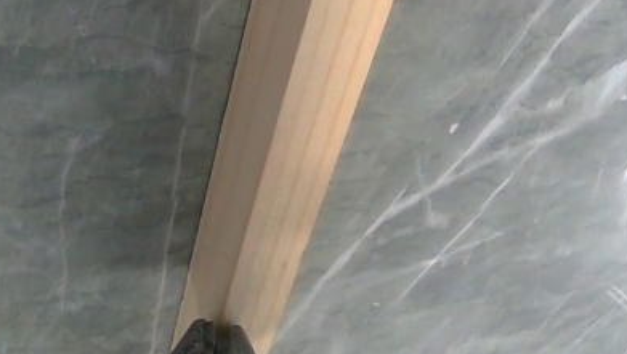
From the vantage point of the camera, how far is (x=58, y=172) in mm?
129

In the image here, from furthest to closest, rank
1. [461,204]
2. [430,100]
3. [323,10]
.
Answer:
[461,204]
[430,100]
[323,10]

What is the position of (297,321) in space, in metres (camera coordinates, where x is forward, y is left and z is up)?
(0.187, 0.005, -0.040)

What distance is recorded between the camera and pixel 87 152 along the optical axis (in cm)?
13.0

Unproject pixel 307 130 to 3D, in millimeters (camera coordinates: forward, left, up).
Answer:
(129, 2, 8)

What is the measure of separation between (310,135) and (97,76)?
0.040m

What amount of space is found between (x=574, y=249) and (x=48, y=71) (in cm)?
17.2

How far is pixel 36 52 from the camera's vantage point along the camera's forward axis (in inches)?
4.51

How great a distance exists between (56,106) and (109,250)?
3.7 cm

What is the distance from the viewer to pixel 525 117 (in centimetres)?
17.7

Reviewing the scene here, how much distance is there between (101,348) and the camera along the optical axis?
161 millimetres

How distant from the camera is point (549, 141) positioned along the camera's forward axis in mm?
187

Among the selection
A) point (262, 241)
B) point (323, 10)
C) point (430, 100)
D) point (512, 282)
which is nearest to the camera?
point (323, 10)

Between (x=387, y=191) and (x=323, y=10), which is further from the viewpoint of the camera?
(x=387, y=191)

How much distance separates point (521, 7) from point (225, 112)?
6.8 centimetres

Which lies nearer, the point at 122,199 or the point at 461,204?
the point at 122,199

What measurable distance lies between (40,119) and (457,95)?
0.298 feet

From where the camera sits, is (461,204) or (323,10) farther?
(461,204)

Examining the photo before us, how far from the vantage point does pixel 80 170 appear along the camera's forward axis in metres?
0.131

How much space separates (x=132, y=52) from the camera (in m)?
0.122

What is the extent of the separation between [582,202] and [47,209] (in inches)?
6.01

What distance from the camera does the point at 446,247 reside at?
0.195 meters

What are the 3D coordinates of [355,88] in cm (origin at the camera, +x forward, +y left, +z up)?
(13.0, -0.7, 1.6)
